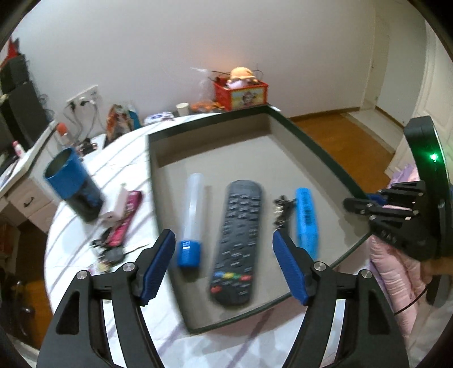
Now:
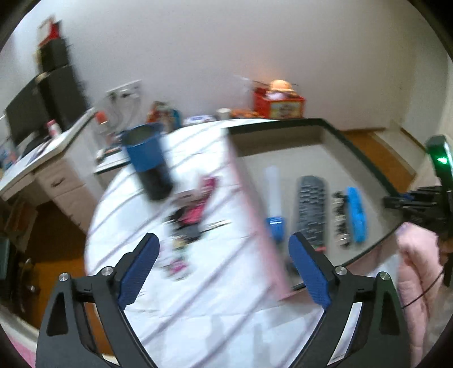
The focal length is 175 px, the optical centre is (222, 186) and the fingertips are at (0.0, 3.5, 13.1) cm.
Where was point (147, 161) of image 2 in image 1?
[68, 188]
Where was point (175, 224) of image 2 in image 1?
[101, 247]
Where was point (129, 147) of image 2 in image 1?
[48, 179]
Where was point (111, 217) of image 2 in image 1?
[58, 240]
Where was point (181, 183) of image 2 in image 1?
[108, 201]
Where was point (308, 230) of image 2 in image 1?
[232, 254]
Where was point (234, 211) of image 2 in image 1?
[154, 230]
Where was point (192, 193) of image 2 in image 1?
[112, 214]
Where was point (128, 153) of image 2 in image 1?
[50, 183]
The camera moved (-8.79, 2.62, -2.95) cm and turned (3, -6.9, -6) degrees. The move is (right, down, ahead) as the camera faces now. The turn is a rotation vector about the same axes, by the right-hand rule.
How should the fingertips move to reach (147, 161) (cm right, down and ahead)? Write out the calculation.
Match in image 1: (68, 188)
Lens distortion: too large to triangulate
Estimated depth ≈ 22.3 cm
Right of the camera ≈ -10.3 cm
Down from the camera ≈ -3.4 cm
From the fingertips = (right, down, depth) - fingertips = (-10.3, -3.4, 22.3) - (0.0, 3.5, 13.1) = (-10.3, -6.9, 9.2) cm
Would the fingertips close on that exact spot? no
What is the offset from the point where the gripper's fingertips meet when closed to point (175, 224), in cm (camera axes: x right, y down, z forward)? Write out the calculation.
Match in image 1: (101, 247)
Lens distortion: too large to triangulate
Estimated depth ≈ 24.0 cm
Right of the camera ≈ -6.8 cm
Down from the camera ≈ 5.4 cm
From the fingertips = (right, down, depth) - fingertips = (-6.8, 5.4, 24.0) - (0.0, 3.5, 13.1) = (-6.8, 1.9, 10.9) cm
Would the fingertips close on that exact spot? no
